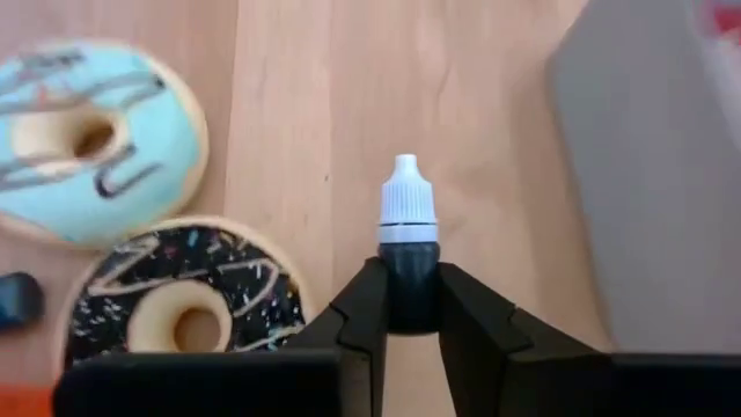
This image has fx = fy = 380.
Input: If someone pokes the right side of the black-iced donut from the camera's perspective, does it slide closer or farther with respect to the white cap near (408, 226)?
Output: Farther
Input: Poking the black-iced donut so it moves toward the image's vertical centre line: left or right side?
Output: Left
